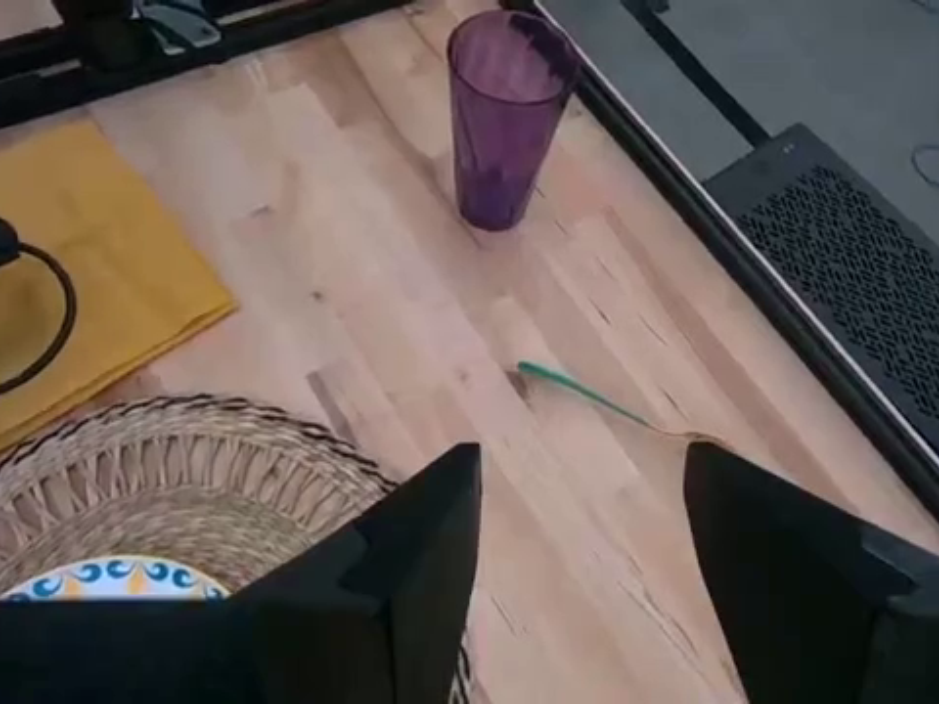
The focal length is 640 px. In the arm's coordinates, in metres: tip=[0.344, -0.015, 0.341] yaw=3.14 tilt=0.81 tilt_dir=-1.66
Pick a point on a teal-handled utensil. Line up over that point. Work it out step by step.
Teal-handled utensil: pixel (583, 392)
Where the gripper would land: (487, 611)
Offset right in the picture ≈ 0.070 m
Offset up in the picture ≈ 0.160 m
Picture right, in the arm's axes = (cos(yaw), sin(yaw)) = (cos(3.14), sin(3.14)) = (-1.000, 0.002)
Picture up, in the arm's axes = (-sin(yaw), cos(yaw)) = (-0.002, -1.000)
Move = offset right * picture right + offset up * picture up = 0.070 * (-1.000, 0.002) + 0.160 * (-0.002, -1.000) = (-0.070, -0.160) m
Goal = tip + move = (0.344, -0.015) + (-0.070, -0.160) = (0.274, -0.175) m
Length of the move = sqrt((-0.070)^2 + (-0.160)^2) = 0.175 m
Already lined up (within 0.02 m)? 0.175 >= 0.02, so no
